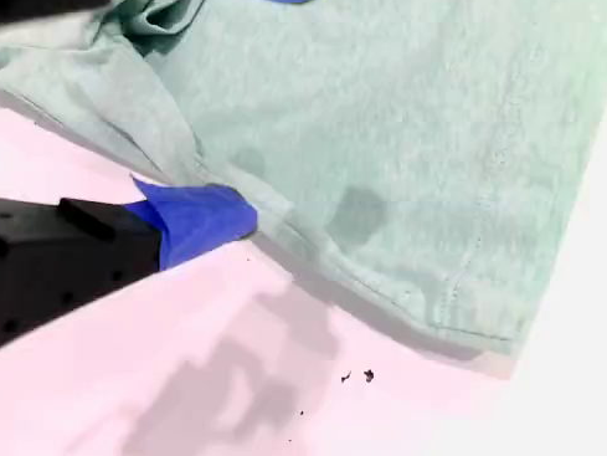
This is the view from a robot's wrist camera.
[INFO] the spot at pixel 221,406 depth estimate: 15cm
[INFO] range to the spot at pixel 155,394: 16cm
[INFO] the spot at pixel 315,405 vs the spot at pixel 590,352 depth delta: 2cm
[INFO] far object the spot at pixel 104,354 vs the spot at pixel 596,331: the spot at pixel 104,354
